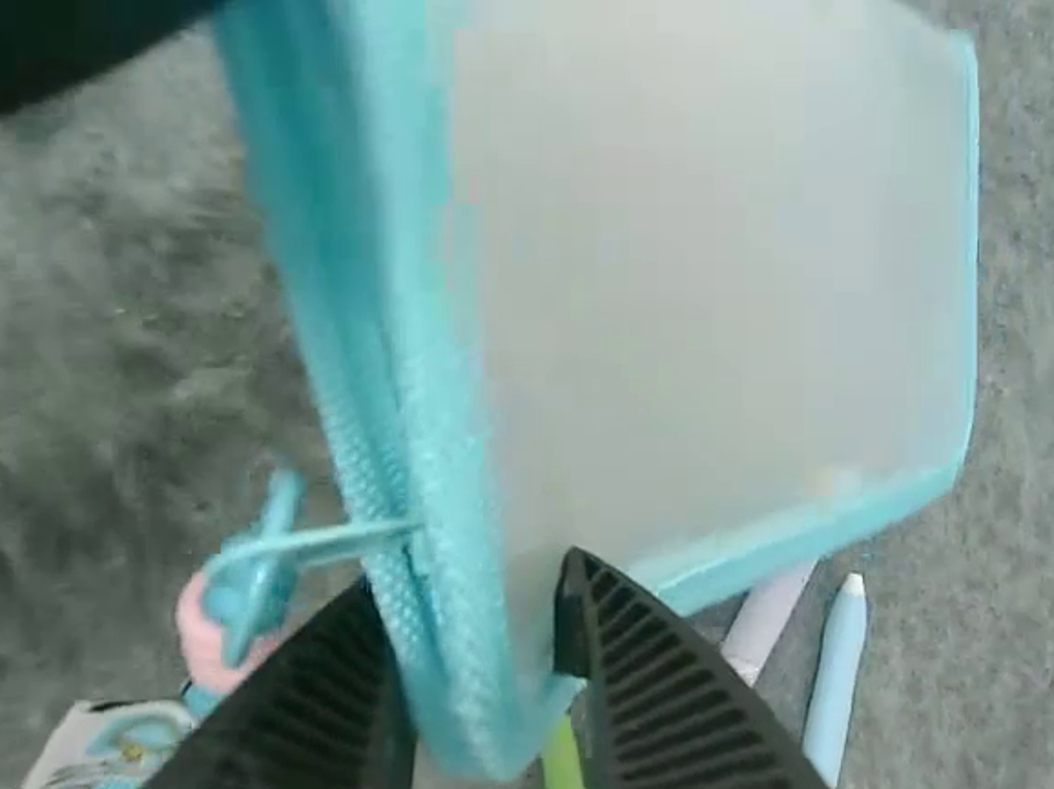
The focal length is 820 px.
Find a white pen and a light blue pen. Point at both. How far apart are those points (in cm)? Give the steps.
White pen: at (763, 618), depth ≈ 22.7 cm
Light blue pen: at (843, 642), depth ≈ 23.9 cm
Difference in the image plane ≈ 2.8 cm
Depth difference = 23.9 − 22.7 = 1.2 cm
Distance = √(difference in the image plane² + depth difference²) = √(2.8² + 1.2²) = 3.0 cm
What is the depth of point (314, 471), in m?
0.19
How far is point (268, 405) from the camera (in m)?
0.19
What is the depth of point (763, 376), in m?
0.19
